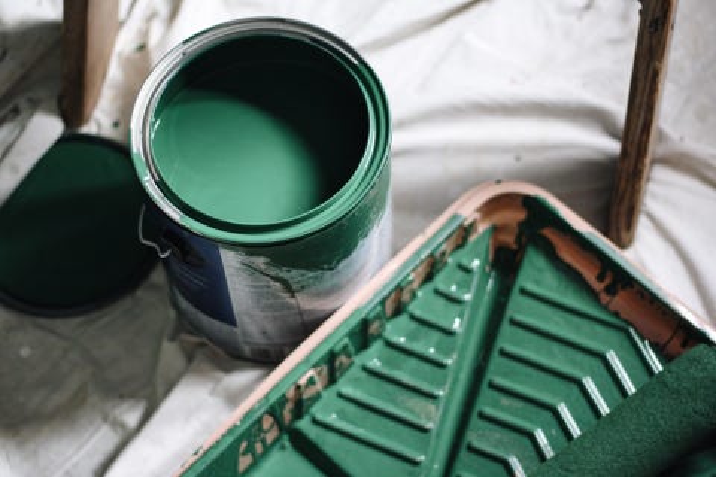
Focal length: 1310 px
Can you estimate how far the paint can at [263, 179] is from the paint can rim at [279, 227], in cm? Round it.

About 5 centimetres.

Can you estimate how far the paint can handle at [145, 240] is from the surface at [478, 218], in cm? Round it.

About 25 centimetres.

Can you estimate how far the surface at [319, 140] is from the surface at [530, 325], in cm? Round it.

About 21 centimetres.

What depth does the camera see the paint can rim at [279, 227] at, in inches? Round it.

About 33 inches.

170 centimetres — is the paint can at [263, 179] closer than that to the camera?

Yep.

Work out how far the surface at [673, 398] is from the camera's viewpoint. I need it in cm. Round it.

About 84 centimetres.

